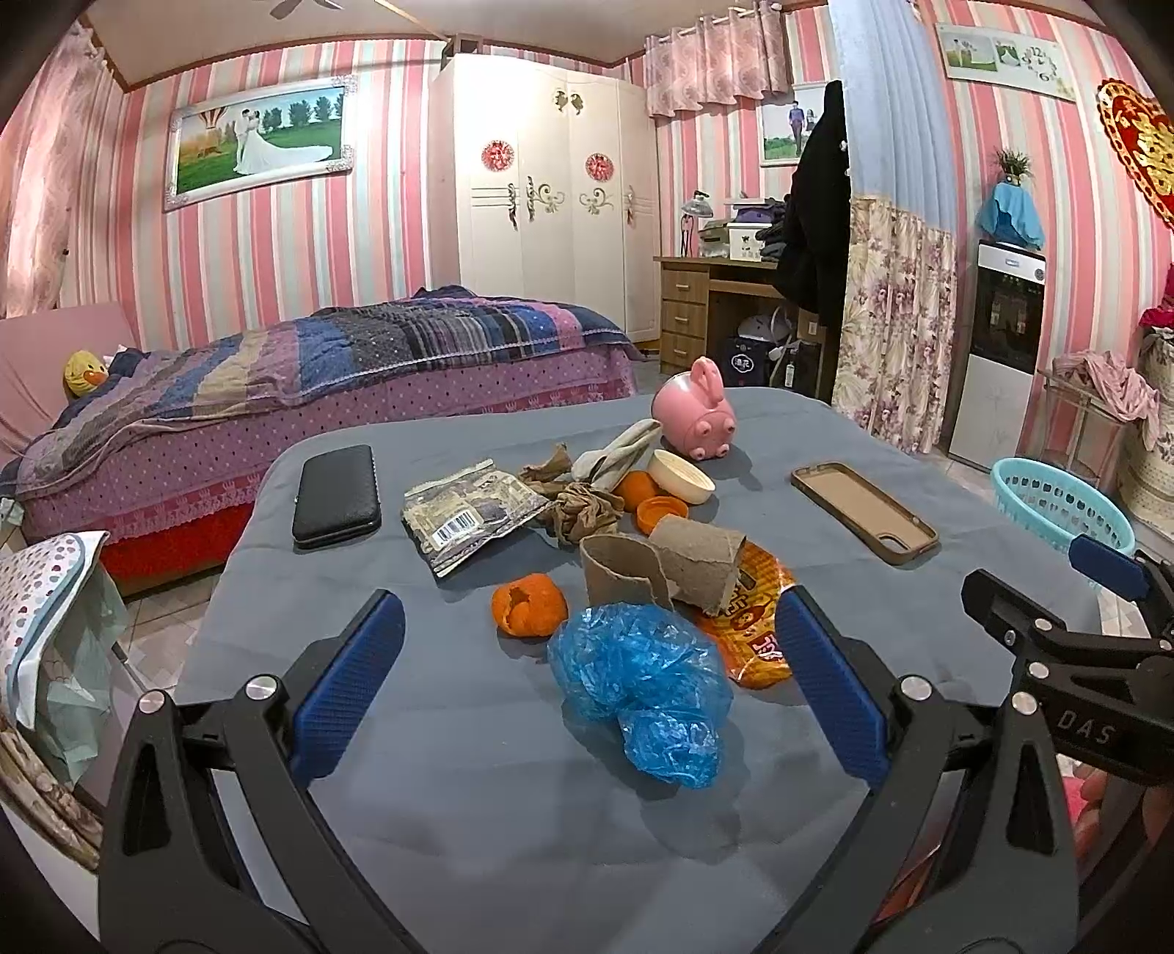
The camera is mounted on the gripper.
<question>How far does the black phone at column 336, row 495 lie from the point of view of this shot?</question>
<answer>In camera coordinates, the black phone at column 336, row 495 has a depth of 36.1 cm.</answer>
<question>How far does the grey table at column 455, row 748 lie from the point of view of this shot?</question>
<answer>In camera coordinates, the grey table at column 455, row 748 has a depth of 17.8 cm.</answer>
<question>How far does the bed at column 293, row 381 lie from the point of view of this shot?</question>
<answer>In camera coordinates, the bed at column 293, row 381 has a depth of 95.1 cm.</answer>
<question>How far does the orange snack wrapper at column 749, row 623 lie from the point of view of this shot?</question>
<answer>In camera coordinates, the orange snack wrapper at column 749, row 623 has a depth of 23.4 cm.</answer>
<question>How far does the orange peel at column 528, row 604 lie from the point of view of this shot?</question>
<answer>In camera coordinates, the orange peel at column 528, row 604 has a depth of 24.4 cm.</answer>
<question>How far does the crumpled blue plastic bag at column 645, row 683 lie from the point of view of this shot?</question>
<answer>In camera coordinates, the crumpled blue plastic bag at column 645, row 683 has a depth of 17.1 cm.</answer>
